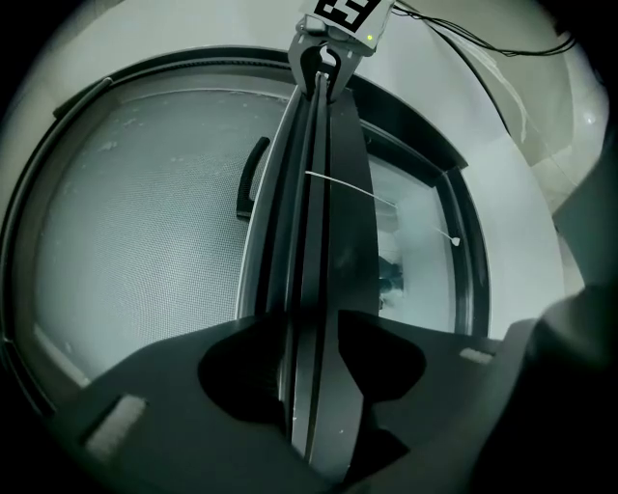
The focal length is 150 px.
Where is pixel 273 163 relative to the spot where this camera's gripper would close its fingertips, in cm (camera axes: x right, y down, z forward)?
(-3.9, -12.2, 0.4)

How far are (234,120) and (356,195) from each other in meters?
0.320

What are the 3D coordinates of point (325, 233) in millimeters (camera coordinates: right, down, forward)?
(12, -8, 115)

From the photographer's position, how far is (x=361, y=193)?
133 millimetres

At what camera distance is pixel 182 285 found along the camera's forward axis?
15.1 centimetres

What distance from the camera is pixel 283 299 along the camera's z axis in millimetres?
97

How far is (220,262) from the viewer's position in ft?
0.565

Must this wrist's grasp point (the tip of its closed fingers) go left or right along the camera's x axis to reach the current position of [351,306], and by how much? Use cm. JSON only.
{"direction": "right", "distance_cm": 2.4}

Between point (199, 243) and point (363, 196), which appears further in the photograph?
point (199, 243)

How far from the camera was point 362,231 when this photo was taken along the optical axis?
0.410 feet

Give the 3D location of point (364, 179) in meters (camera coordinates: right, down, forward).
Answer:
(0.056, -0.066, 0.139)

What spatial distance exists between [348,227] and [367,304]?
0.220 ft

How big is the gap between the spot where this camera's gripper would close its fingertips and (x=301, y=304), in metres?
0.020

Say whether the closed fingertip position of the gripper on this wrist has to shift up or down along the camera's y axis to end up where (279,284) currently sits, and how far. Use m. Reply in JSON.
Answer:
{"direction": "up", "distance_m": 0.025}

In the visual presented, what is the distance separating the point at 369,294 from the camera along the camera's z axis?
0.114 metres

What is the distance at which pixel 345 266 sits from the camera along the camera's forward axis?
0.114m

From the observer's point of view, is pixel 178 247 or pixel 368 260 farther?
pixel 178 247

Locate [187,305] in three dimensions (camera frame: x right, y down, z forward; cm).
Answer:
(-15.8, 8.0, 14.7)

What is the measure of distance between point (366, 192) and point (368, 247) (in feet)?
0.183

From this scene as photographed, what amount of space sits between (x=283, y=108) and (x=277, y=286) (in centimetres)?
40.4

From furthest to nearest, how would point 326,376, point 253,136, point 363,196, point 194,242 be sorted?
point 253,136
point 194,242
point 363,196
point 326,376

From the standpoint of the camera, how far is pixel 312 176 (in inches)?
4.80

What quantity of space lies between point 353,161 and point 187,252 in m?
0.234

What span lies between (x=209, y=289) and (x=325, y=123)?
0.250 m

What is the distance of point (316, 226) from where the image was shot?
0.372 ft

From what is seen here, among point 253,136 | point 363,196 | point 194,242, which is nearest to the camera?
point 363,196

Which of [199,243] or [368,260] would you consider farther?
[199,243]
